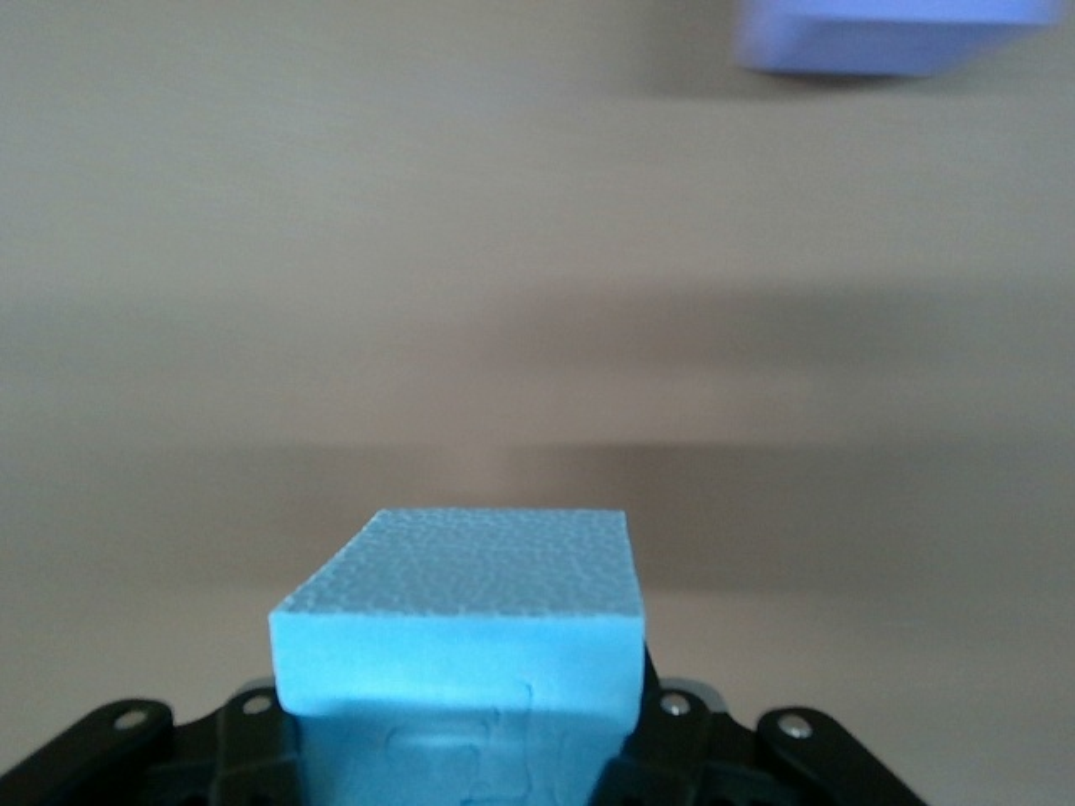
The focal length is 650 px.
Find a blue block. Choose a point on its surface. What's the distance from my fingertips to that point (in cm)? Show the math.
Where the fingertips would meet: pixel (498, 642), depth ≈ 16.4 cm
Blue block: pixel (857, 37), depth ≈ 18.3 cm
Ahead = object depth − fingertip depth = 18.3 − 16.4 = 1.9 cm
Right of the fingertips ≈ 10.1 cm
Down from the fingertips ≈ -16.5 cm
Distance = √(ahead² + right² + down²) = √(1.9² + 10.1² + (-16.5)²) = 19.4 cm
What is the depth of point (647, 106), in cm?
22.7
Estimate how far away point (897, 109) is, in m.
0.223
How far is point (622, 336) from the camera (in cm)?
25.0
